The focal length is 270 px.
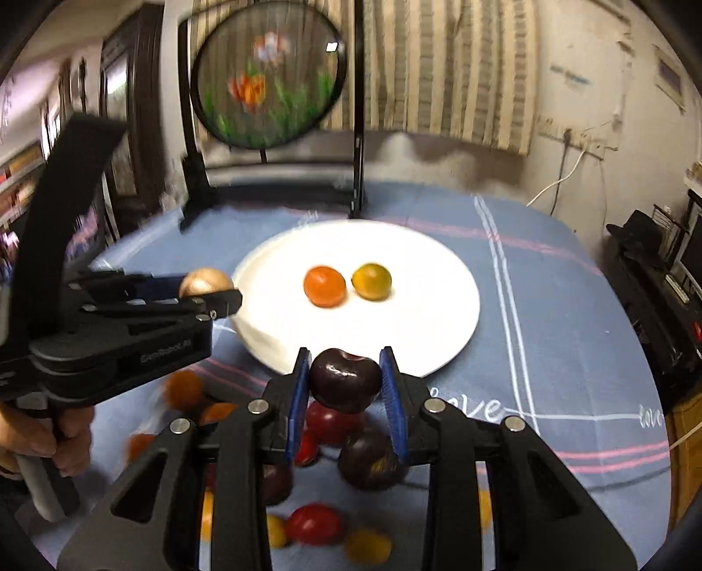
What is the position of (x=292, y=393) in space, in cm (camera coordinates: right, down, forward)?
(-1.8, 3.6, 8.5)

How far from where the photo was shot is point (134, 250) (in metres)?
0.39

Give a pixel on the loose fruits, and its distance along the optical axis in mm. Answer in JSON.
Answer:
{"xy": [334, 422], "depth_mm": 160}

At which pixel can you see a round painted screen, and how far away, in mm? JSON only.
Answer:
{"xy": [268, 79], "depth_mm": 332}

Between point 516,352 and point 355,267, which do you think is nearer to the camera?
point 516,352

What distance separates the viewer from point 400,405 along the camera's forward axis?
3.11 inches

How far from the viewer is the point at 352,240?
362 mm

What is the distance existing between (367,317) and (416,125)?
2.674ft

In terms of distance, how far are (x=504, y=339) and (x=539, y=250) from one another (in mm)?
213

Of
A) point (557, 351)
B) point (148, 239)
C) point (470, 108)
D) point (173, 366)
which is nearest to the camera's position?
point (173, 366)

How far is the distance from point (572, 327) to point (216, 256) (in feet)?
1.59

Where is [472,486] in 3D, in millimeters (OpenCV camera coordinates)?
(28, 44, 43)

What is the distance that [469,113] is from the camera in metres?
0.66

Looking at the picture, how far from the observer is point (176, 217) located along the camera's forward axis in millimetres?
494

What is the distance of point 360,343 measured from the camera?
0.806ft

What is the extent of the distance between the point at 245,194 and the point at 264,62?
0.844 ft

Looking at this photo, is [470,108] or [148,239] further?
[470,108]

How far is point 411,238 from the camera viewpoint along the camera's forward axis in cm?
34.5

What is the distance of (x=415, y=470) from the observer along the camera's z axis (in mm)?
155

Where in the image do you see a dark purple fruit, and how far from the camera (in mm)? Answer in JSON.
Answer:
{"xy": [345, 380], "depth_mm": 107}
